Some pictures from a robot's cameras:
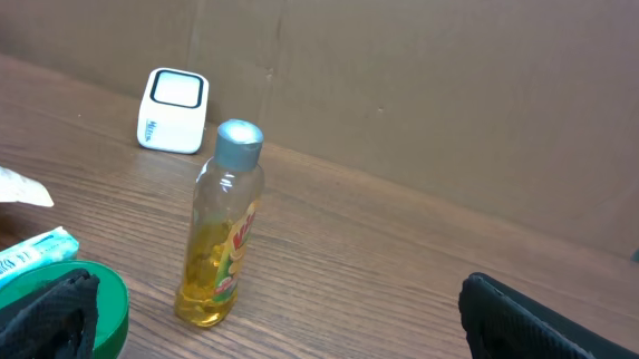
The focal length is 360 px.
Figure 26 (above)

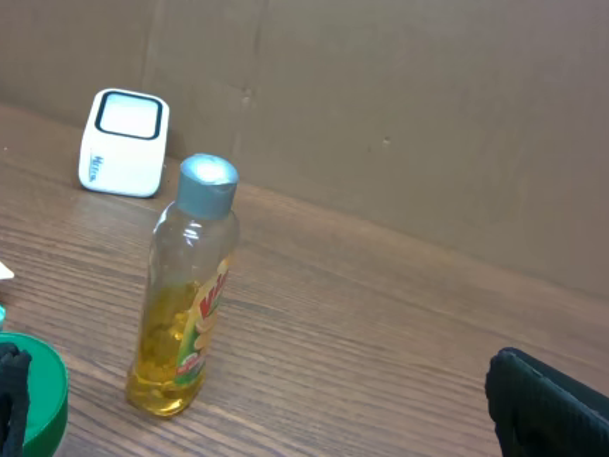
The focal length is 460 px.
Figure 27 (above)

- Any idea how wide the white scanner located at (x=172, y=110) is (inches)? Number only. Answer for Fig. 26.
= 3.6
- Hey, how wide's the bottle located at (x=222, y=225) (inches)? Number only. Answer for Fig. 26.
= 1.6
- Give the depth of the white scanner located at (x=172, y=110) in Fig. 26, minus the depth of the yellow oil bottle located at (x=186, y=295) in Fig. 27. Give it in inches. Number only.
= 10.2
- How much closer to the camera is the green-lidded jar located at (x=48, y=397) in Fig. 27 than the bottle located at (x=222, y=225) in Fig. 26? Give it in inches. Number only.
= 2.2
